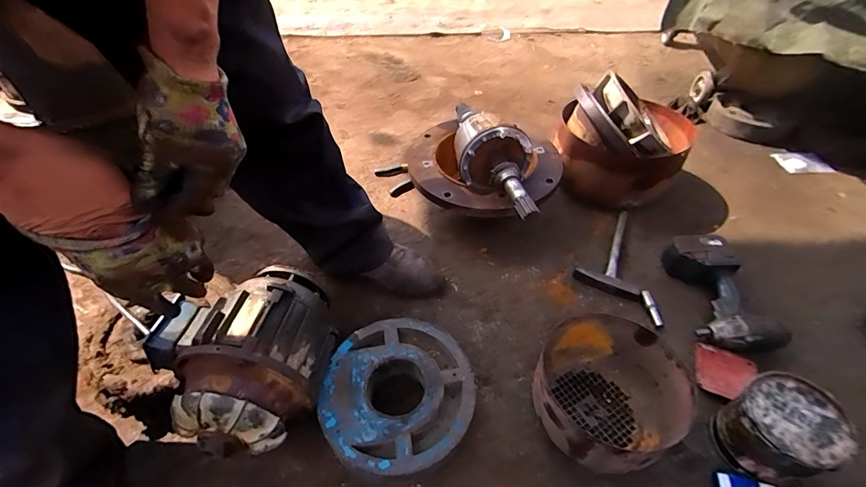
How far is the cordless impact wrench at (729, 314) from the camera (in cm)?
74.7
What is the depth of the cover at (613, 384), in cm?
59.9
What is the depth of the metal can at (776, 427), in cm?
54.4
